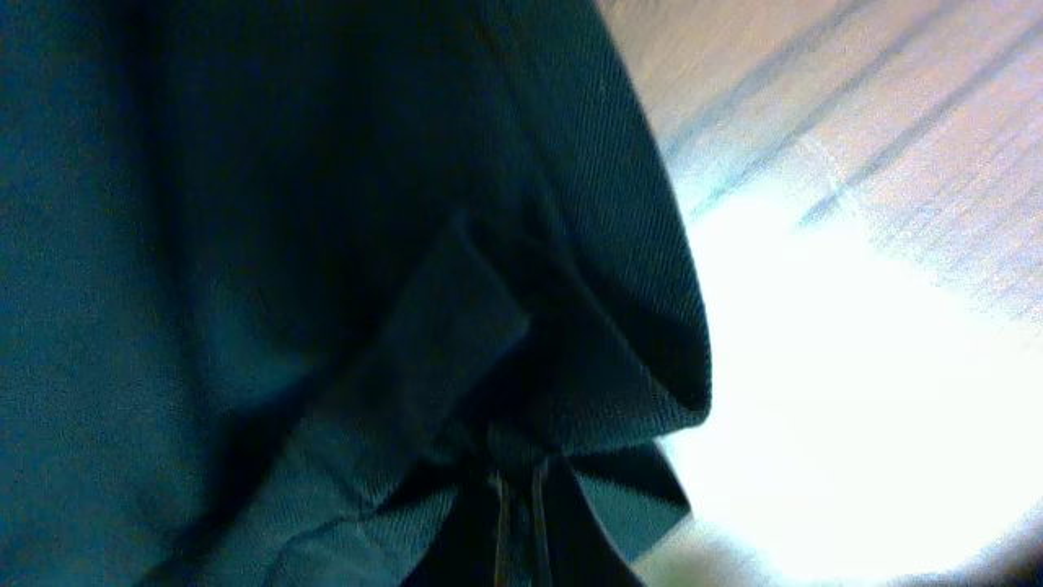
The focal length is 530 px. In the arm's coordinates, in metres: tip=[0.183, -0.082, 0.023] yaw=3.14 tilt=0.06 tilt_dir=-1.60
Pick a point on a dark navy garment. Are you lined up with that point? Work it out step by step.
Dark navy garment: pixel (356, 348)
Spot straight below the gripper: (516, 411)
Offset right in the picture ≈ -0.036 m
Offset up in the picture ≈ 0.012 m
Picture right, in the arm's axes = (cos(yaw), sin(yaw)) = (cos(3.14), sin(3.14)) = (-1.000, 0.002)
Picture up, in the arm's axes = (-sin(yaw), cos(yaw)) = (-0.002, -1.000)
Move = offset right × picture right + offset up × picture up = -0.036 × (-1.000, 0.002) + 0.012 × (-0.002, -1.000) = (0.036, -0.012) m
Goal = tip + move = (0.183, -0.082) + (0.036, -0.012) = (0.219, -0.094) m
Distance to move = √(0.036² + (-0.012)²) = 0.038 m
Lined up (within 0.02 m)? 0.038 ≥ 0.02, so no
